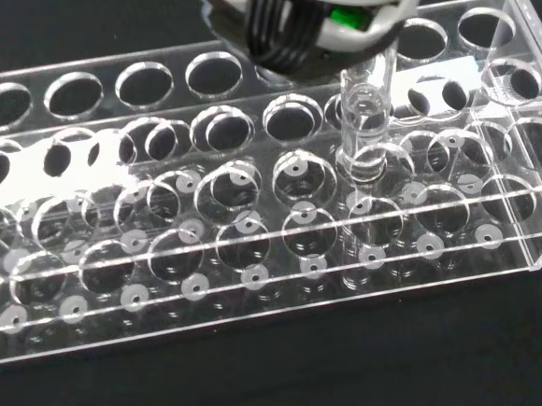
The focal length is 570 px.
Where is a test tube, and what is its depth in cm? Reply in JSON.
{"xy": [366, 83], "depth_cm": 16.9}
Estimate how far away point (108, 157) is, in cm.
18.6
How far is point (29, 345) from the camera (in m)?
0.222
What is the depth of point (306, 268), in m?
0.198
